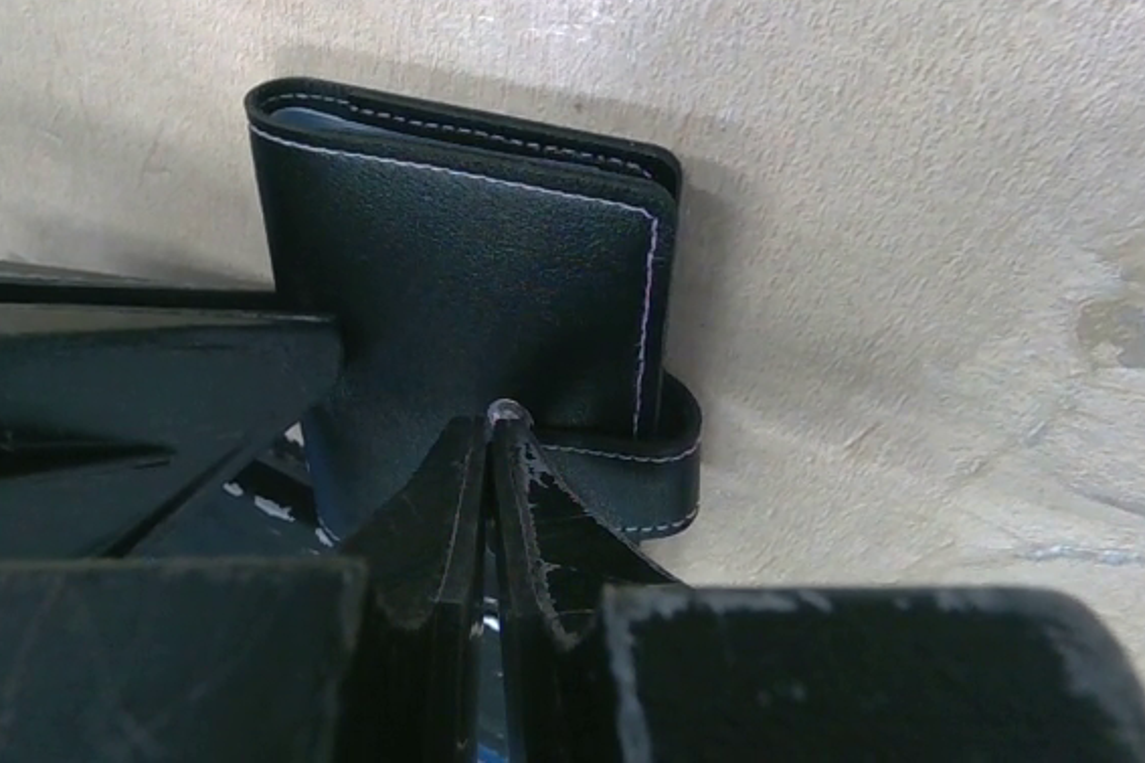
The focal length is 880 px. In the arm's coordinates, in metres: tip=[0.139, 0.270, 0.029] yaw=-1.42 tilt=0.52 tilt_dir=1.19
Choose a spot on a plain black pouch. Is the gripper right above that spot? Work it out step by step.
Plain black pouch: pixel (472, 227)
Spot straight below the gripper: (551, 366)
Offset right in the picture ≈ -0.009 m
Offset up in the picture ≈ 0.034 m
Picture right, in the arm's axes = (cos(yaw), sin(yaw)) = (cos(-1.42), sin(-1.42)) = (0.150, -0.989)
Picture up, in the arm's axes = (-sin(yaw), cos(yaw)) = (0.989, 0.150)
Move = offset right * picture right + offset up * picture up = -0.009 * (0.150, -0.989) + 0.034 * (0.989, 0.150) = (0.032, 0.014) m
Goal = tip + move = (0.139, 0.270) + (0.032, 0.014) = (0.171, 0.284) m
Length of the move = sqrt(0.032^2 + 0.014^2) = 0.035 m
Lined up (within 0.02 m)? 0.035 >= 0.02, so no
